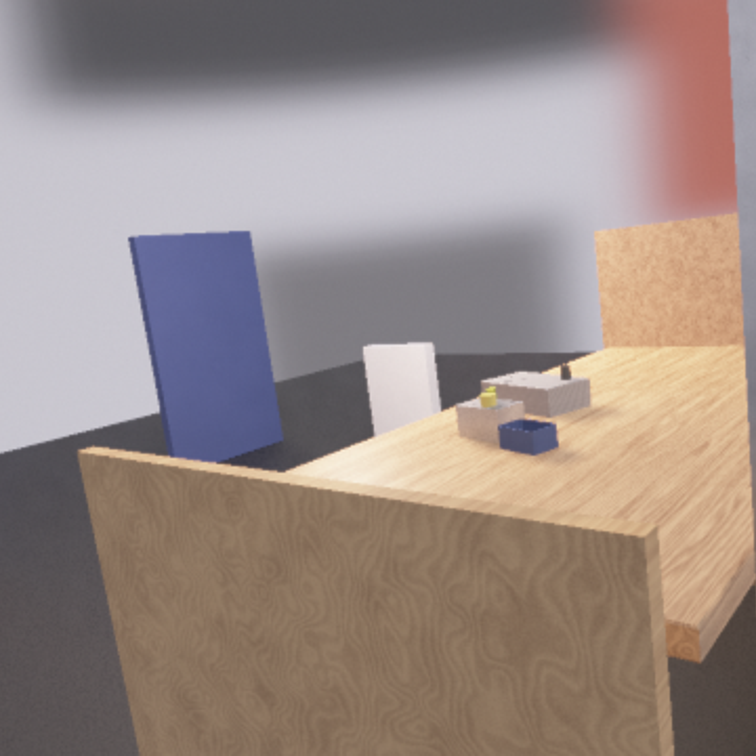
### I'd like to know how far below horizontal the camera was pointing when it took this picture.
9 degrees.

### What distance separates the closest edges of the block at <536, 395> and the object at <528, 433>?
0.138 meters.

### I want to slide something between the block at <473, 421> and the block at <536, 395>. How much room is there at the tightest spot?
0.096 meters.

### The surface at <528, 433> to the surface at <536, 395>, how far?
0.234 meters.

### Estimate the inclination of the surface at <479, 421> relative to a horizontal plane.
90 degrees.

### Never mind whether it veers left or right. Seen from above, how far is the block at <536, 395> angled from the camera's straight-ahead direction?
29 degrees.

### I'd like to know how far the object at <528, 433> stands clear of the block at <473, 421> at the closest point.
0.018 meters.

